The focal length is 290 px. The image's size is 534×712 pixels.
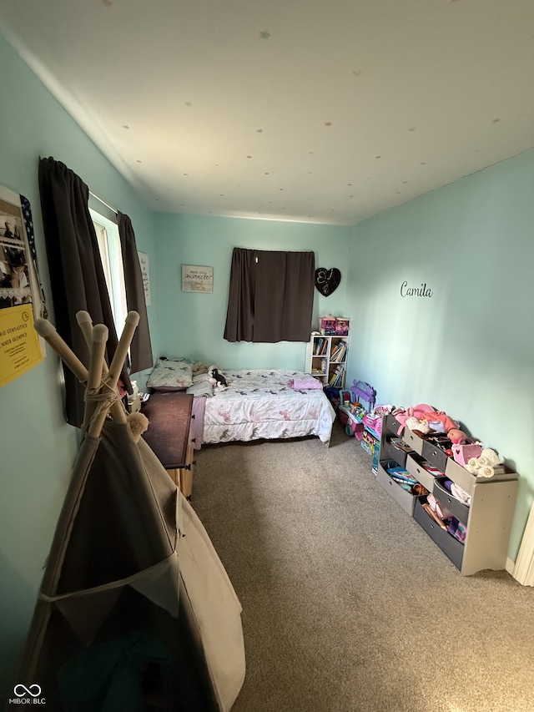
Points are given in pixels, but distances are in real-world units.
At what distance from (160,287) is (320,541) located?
10.1ft

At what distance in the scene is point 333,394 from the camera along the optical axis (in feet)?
12.3

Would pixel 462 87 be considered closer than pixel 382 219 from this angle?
Yes

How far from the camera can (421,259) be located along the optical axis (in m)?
2.41

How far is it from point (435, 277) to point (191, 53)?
81.8 inches

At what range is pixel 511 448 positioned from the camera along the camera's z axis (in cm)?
169

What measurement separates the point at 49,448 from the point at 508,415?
237cm

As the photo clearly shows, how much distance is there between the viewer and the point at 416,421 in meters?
2.16

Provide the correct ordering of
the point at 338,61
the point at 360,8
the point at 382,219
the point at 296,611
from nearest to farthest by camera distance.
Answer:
the point at 360,8, the point at 338,61, the point at 296,611, the point at 382,219

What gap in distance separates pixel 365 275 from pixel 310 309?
2.51ft

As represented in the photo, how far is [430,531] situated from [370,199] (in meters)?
2.68

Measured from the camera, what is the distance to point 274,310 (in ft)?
12.1

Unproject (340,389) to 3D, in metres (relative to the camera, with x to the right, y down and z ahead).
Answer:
(0.98, 0.45, 3.85)

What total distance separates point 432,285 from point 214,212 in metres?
2.42

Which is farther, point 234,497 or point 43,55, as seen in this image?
point 234,497

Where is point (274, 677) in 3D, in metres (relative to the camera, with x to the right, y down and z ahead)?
(0.03, 1.36, 1.22)

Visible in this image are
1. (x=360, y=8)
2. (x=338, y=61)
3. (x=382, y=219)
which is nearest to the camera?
(x=360, y=8)

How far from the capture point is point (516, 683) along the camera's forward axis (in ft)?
4.00

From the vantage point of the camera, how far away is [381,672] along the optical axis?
1.24 m

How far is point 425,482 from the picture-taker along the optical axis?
2010 millimetres

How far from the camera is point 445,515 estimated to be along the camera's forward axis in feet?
6.22

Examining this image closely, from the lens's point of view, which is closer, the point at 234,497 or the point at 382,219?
the point at 234,497

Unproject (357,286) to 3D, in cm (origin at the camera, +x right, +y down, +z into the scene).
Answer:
(113, -86, 357)
